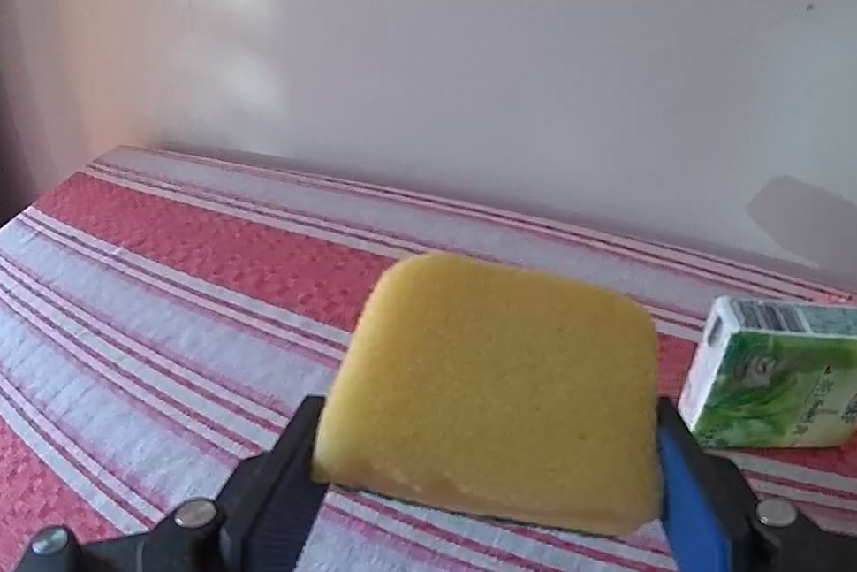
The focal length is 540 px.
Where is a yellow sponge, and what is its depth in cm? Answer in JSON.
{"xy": [493, 389], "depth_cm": 9.8}
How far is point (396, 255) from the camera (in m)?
0.269
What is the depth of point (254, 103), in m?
0.333
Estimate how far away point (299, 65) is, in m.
0.306
